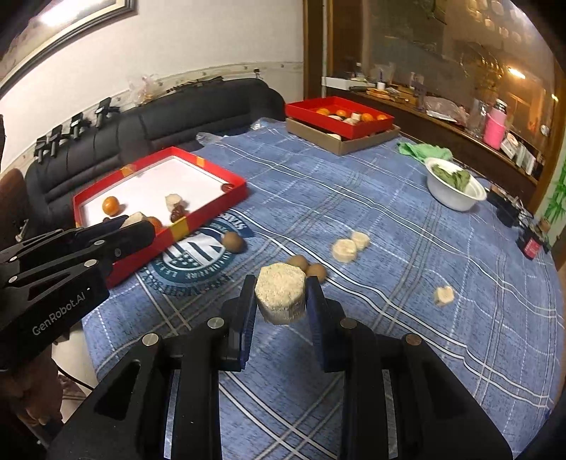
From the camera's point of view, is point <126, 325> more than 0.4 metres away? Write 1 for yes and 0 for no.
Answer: 0
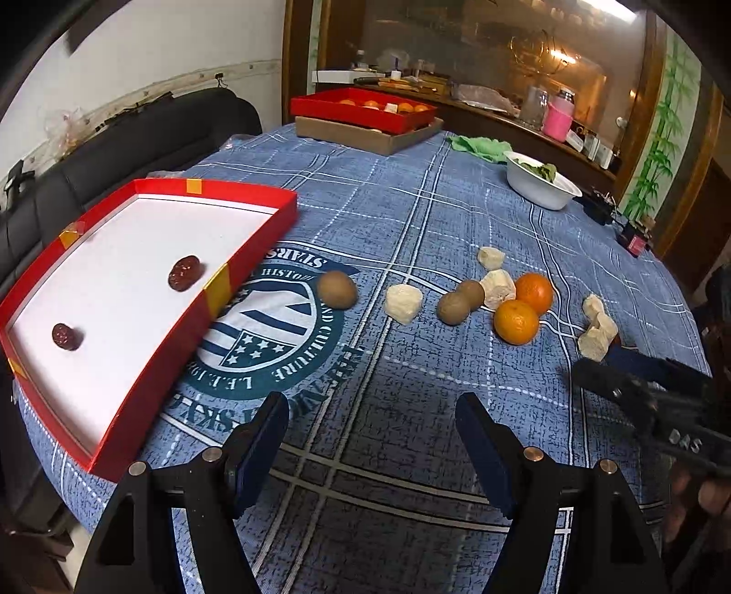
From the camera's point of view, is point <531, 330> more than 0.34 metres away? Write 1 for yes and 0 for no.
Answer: 0
